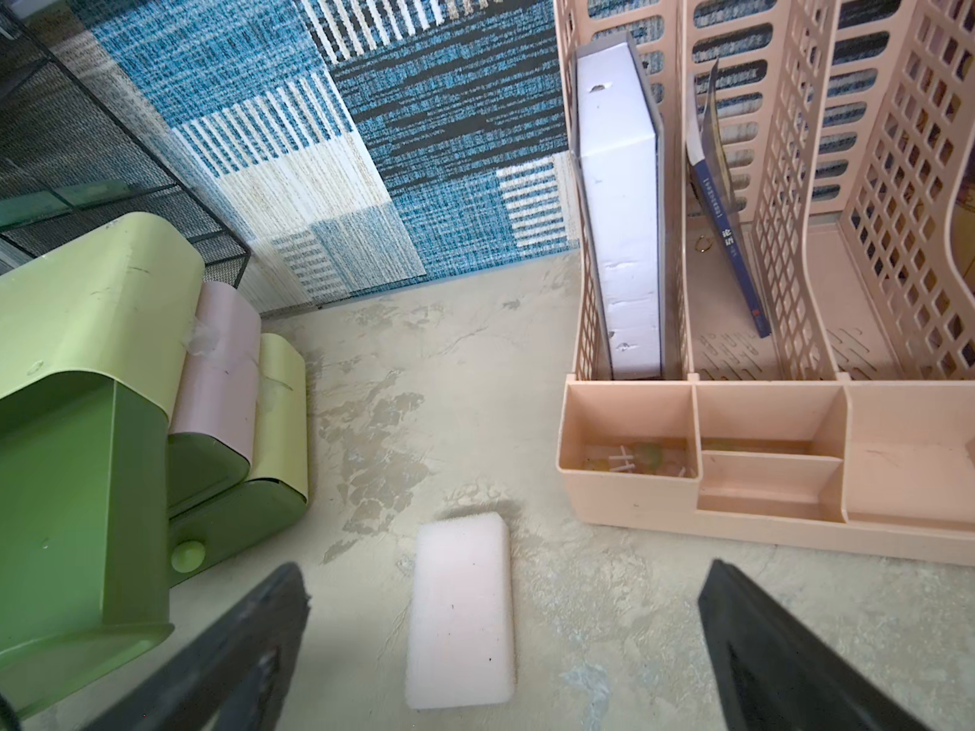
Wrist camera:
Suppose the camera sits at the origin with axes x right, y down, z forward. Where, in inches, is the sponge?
[-1.2, 6.1, 11.7]
